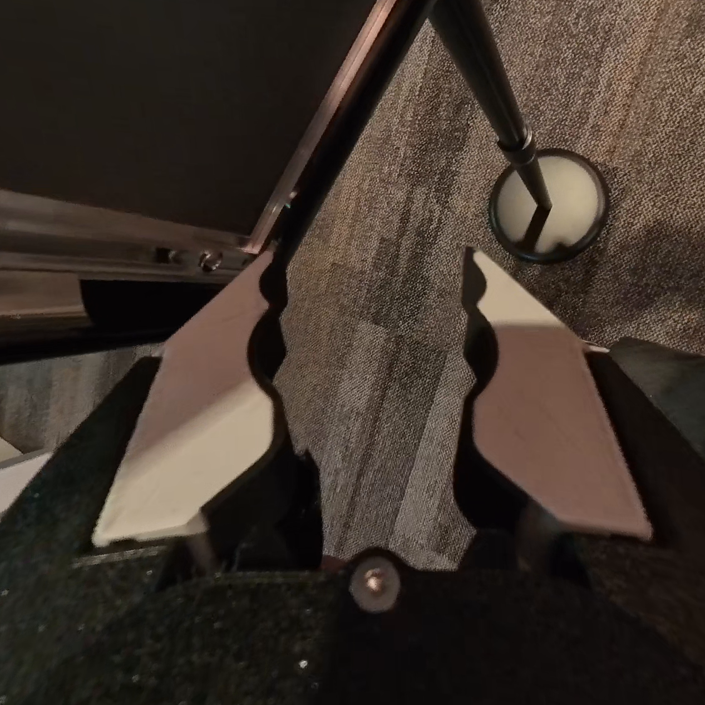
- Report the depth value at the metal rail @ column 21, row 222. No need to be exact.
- The camera is 75 mm from the metal rail @ column 21, row 222.
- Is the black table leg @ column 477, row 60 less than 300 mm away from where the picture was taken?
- yes
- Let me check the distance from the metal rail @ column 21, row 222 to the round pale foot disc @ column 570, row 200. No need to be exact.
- Around 989 mm, point to point.
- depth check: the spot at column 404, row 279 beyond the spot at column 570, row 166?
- yes
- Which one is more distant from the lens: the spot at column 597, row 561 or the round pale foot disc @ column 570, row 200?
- The round pale foot disc @ column 570, row 200 is the more distant one.
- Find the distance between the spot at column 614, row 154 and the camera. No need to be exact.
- It's 837 mm away.
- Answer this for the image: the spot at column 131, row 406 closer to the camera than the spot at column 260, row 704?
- no
